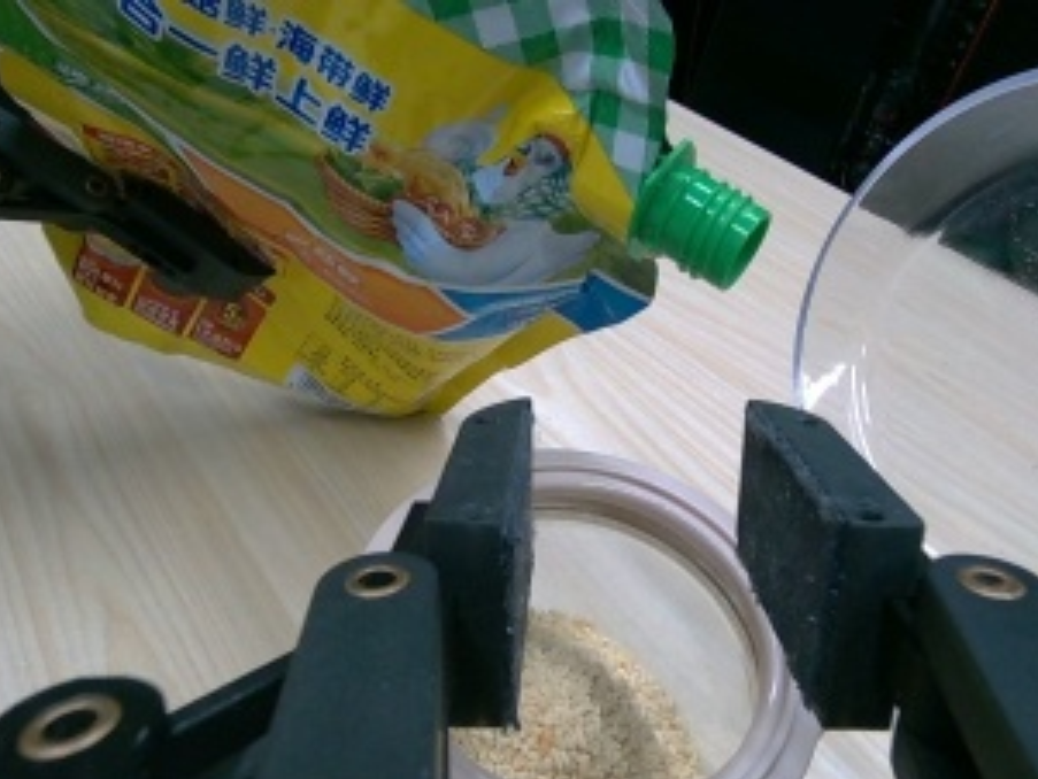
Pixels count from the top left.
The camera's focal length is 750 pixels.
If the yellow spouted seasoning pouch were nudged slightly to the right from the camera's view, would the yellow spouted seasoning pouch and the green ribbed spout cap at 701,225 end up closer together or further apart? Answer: closer together
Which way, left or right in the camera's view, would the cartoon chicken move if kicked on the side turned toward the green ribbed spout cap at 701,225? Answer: left
